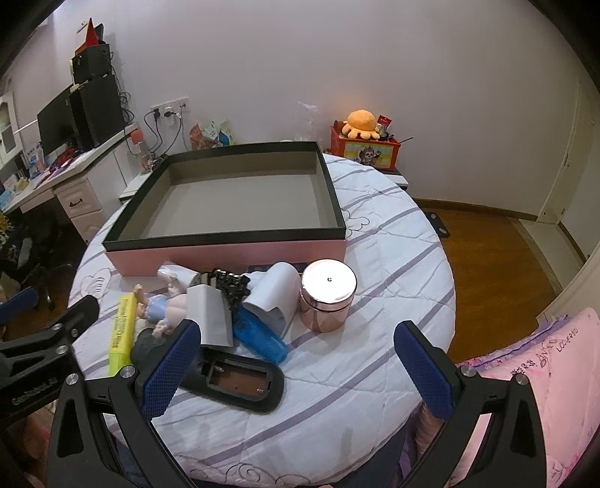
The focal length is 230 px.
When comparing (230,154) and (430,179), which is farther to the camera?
(430,179)

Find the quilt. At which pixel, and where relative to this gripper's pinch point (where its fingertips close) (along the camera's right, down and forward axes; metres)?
(375, 375), offset (0.066, 0.064, 0.041)

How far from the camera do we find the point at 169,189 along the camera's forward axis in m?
0.373

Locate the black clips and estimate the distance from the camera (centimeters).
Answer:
(228,283), 19.2 centimeters

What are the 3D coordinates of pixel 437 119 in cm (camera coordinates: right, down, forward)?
(87.1, -84.6, 103.9)

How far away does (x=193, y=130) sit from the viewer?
101.5 centimetres

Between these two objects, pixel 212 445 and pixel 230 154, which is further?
pixel 230 154

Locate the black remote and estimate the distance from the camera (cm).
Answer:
(240, 379), 16.7 cm

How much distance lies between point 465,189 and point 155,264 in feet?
6.517

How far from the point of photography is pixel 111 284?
0.232 metres

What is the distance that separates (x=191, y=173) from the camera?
38.4 centimetres

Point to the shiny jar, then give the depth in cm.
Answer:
[328, 295], 17.4 cm

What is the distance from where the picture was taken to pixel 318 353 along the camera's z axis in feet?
0.615

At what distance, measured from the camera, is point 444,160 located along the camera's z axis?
4.099ft

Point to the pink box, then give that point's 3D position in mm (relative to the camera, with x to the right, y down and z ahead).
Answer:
(228, 258), at (-68, 2, 230)

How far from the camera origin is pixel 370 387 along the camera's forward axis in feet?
0.535

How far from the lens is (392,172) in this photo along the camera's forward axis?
107.8 centimetres

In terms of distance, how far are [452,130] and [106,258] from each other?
68.59 inches

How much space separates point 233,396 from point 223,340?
4.8 cm

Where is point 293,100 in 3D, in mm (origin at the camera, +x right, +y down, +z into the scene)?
(-12, -819, 1008)

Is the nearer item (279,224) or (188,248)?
(188,248)

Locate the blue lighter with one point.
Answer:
(259, 333)

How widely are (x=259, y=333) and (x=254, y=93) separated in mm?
1213
